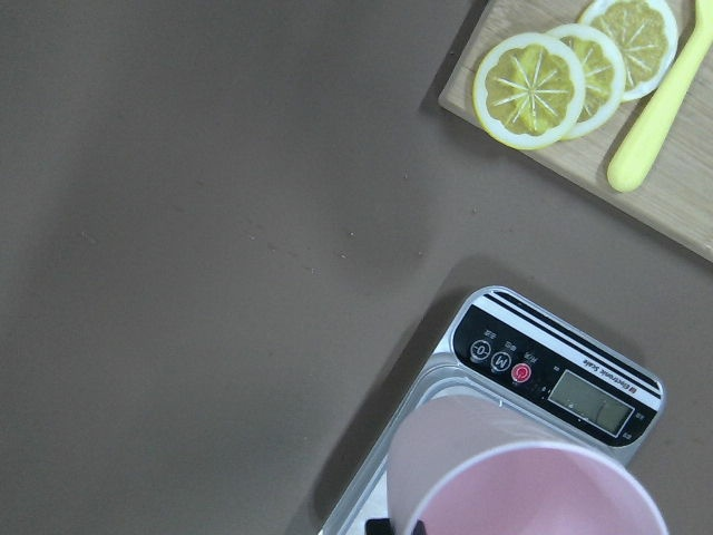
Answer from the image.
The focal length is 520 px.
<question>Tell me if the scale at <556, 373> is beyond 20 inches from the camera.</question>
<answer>no</answer>
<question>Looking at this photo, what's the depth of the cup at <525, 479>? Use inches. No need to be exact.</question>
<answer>8 inches</answer>
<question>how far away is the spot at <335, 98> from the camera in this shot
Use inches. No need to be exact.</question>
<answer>11 inches</answer>
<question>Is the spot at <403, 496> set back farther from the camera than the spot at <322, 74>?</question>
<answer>no</answer>
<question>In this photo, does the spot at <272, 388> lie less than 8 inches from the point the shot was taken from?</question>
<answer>no</answer>
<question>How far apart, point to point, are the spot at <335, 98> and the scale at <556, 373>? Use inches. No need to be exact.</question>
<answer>8 inches</answer>
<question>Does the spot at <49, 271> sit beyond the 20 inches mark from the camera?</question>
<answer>no</answer>
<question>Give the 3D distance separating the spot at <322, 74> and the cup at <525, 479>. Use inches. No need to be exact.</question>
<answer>9 inches</answer>
